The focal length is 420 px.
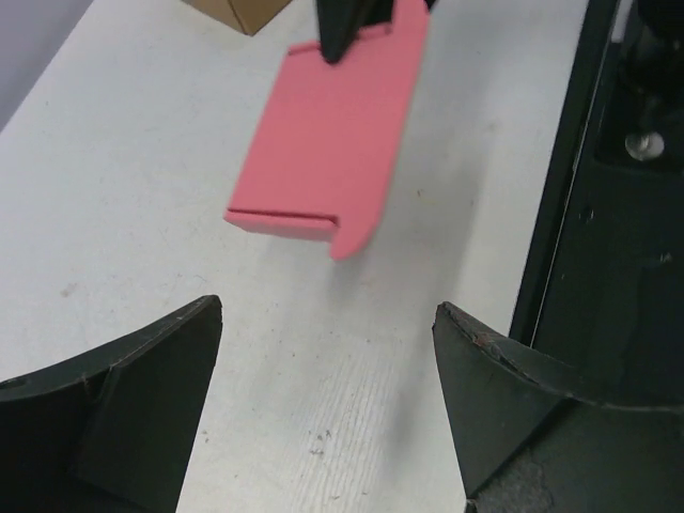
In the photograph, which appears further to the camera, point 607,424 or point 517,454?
point 517,454

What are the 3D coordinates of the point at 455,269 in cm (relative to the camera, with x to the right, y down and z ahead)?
(10.0, 0.7, 36.4)

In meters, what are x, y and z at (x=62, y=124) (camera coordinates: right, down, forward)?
(-0.376, -0.185, 0.563)

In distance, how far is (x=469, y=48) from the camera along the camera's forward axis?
17.60 inches

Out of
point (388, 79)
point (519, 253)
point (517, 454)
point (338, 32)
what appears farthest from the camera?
point (519, 253)

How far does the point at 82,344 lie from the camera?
16.70 inches

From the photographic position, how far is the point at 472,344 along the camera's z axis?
0.338 feet

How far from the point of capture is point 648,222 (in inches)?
13.35

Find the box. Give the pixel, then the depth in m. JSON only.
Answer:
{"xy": [331, 150], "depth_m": 0.230}

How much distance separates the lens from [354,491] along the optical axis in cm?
31.8

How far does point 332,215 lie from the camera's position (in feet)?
0.702

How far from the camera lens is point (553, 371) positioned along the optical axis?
0.085 metres

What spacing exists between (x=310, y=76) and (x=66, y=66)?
548 millimetres

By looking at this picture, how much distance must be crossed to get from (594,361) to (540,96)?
0.254 m

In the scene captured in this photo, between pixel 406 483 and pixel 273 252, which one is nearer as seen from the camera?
pixel 406 483

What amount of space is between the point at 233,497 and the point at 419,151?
351mm

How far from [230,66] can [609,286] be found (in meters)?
0.481

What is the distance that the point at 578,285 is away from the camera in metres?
0.335
